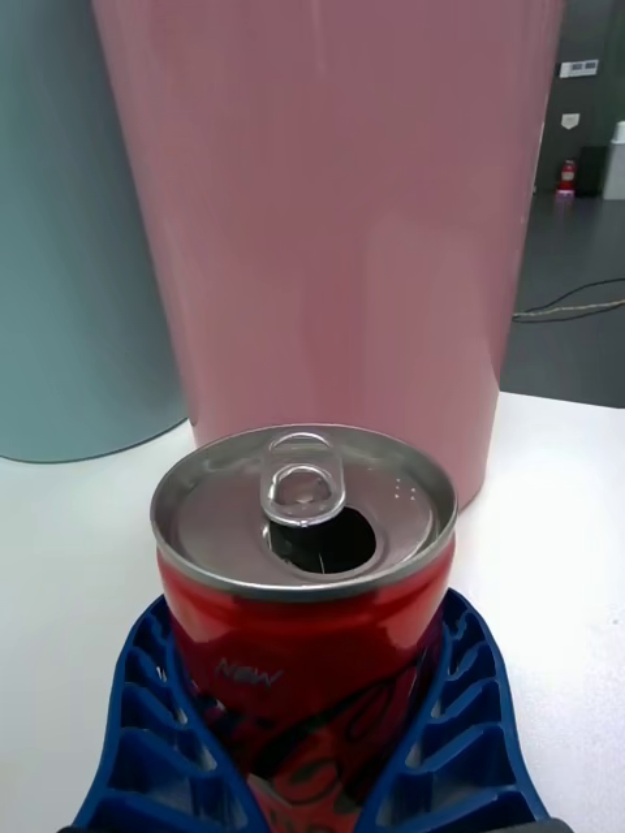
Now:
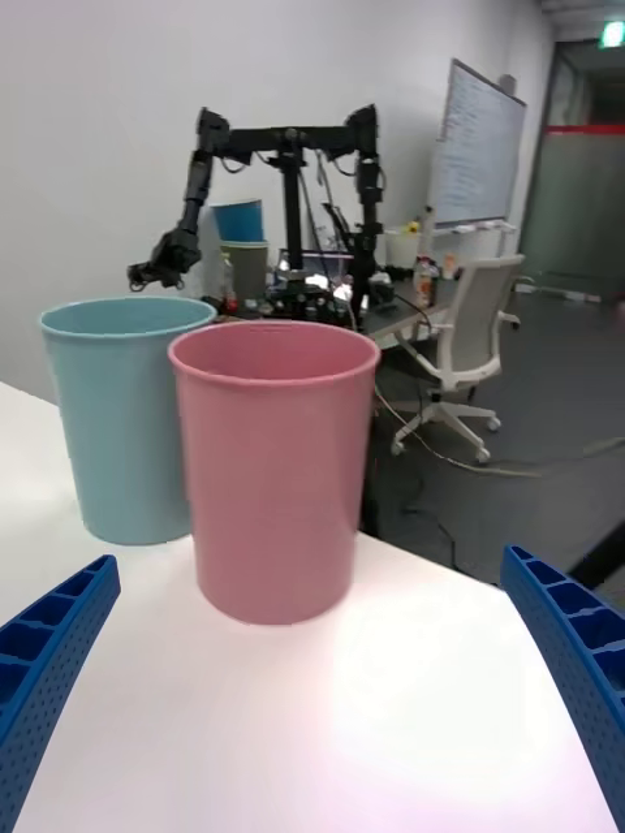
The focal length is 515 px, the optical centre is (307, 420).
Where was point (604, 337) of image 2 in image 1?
[548, 224]
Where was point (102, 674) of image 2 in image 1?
[45, 725]
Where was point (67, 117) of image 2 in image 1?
out of view
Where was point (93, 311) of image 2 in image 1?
out of view
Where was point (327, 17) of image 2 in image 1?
out of view
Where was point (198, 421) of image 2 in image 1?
[174, 16]
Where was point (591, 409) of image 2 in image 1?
[553, 293]
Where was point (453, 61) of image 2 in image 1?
out of view
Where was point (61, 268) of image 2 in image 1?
out of view
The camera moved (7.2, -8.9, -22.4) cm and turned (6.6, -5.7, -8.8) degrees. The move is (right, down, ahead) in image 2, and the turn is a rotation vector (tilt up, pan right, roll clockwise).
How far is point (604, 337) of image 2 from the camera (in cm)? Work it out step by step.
Same point in image 1: (548, 224)
Lens distortion: small
Corrected for the turn = (548, 224) rotated by (-6.6, 5.7, 8.8) degrees = (628, 324)
Parallax in x = 628 - 604 = 24 px
Pixels from centre = 628 - 307 = 321 px
Depth = (focal length * move right - pixels from centre * move ahead) / parallax = (515 * 7.2 - 321 * (-22.4)) / 24 = (3708 - (-7190.4)) / 24 = 10898.4 / 24 = 454.1 cm
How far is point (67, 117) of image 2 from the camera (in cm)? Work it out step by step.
Same point in image 1: out of view, so can't triangulate
Depth by eye: about 149.9 cm
